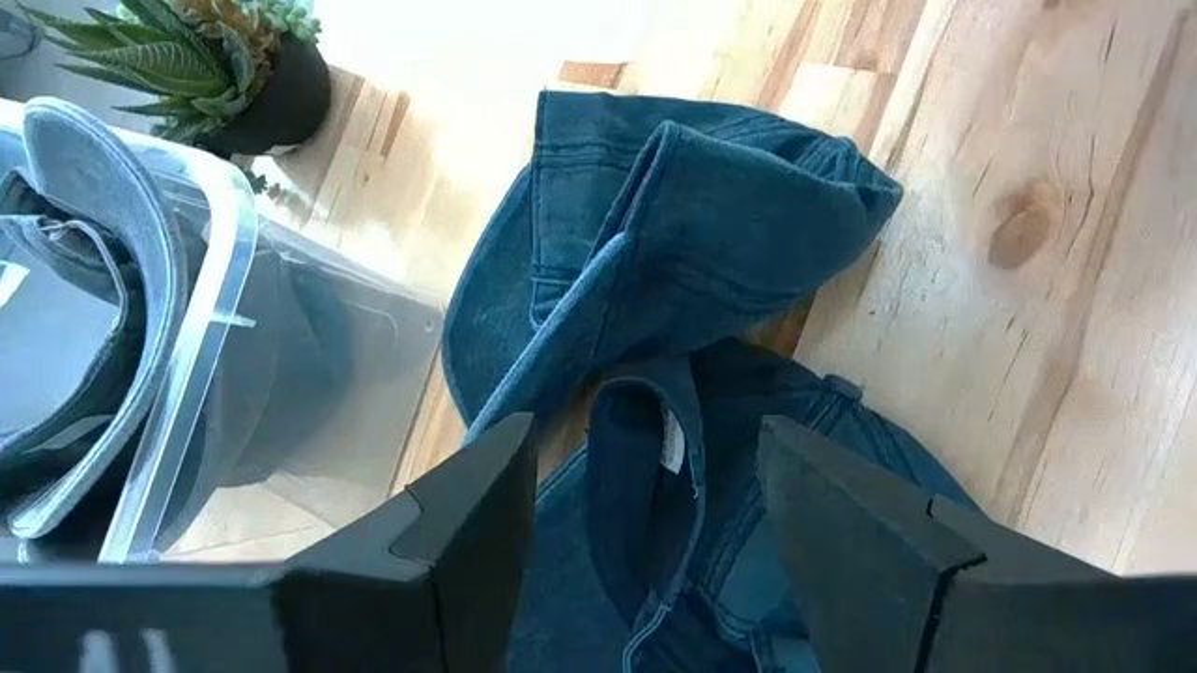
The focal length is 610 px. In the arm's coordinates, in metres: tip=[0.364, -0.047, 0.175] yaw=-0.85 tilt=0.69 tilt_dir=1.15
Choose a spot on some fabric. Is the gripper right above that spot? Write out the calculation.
Fabric: pixel (692, 208)
Going straight down, the gripper lands at: (754, 480)
Offset right in the picture ≈ -0.001 m
Offset up in the picture ≈ 0.076 m
Picture right, in the arm's axes = (cos(yaw), sin(yaw)) = (cos(-0.85), sin(-0.85)) = (0.660, -0.751)
Picture up, in the arm's axes = (-sin(yaw), cos(yaw)) = (0.751, 0.660)
Move = offset right × picture right + offset up × picture up = -0.001 × (0.660, -0.751) + 0.076 × (0.751, 0.660) = (0.056, 0.051) m
New position = tip + move = (0.364, -0.047) + (0.056, 0.051) = (0.420, 0.004) m
Length of the move = √(0.056² + 0.051²) = 0.076 m
Lined up (within 0.02 m)? 0.076 ≥ 0.02, so no
